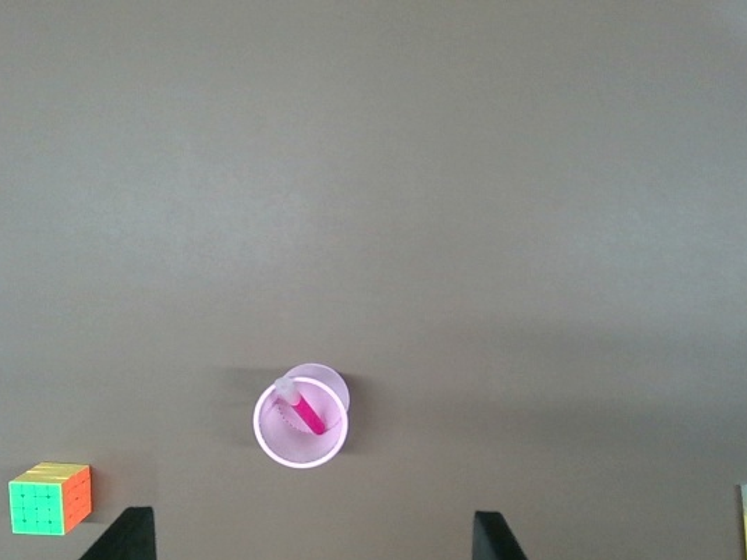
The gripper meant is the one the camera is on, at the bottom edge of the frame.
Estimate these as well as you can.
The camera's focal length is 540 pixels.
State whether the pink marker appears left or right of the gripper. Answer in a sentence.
I'd say left.
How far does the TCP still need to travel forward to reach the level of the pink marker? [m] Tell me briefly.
Approx. 0.383 metres.
